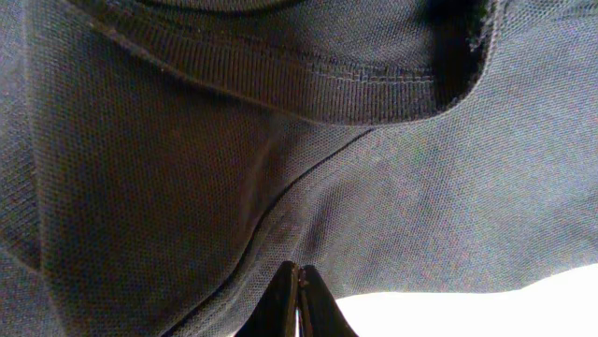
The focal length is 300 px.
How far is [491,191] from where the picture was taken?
0.12m

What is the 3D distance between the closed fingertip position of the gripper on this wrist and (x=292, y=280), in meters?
0.01

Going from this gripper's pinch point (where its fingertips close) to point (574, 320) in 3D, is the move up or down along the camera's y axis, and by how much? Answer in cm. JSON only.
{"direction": "down", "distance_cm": 5.5}

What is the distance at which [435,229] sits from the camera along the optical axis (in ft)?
0.42

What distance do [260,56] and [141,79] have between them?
33mm

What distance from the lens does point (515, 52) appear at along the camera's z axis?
10.6cm

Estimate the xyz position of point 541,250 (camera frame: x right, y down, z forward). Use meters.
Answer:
(0.118, 0.040, 0.147)

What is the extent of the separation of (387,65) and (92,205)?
94 millimetres

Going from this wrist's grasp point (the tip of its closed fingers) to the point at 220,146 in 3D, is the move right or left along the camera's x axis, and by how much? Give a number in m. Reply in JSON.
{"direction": "left", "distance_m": 0.022}

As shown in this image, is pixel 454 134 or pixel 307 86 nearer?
pixel 307 86

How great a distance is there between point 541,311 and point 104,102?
0.763 ft

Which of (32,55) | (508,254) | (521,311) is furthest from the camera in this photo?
(521,311)

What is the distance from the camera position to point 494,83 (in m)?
0.11

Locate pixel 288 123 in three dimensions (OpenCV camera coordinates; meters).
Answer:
(-0.004, -0.015, 0.099)

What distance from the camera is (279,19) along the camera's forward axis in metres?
0.09

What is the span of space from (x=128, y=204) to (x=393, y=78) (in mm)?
88

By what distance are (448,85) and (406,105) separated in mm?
15

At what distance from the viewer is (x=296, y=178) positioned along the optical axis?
10.7cm

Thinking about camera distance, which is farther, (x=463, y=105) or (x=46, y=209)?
(x=463, y=105)

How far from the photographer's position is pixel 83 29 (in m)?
0.07

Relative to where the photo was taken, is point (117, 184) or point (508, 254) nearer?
point (117, 184)

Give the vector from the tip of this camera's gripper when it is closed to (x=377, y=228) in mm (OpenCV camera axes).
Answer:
(33, -9, 31)

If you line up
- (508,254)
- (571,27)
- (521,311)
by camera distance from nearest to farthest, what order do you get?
(571,27)
(508,254)
(521,311)

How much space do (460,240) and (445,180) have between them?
0.105ft

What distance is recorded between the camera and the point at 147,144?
0.08 meters

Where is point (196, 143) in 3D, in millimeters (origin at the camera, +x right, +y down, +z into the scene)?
(-29, -7, 87)

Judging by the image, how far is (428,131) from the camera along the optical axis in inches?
4.46
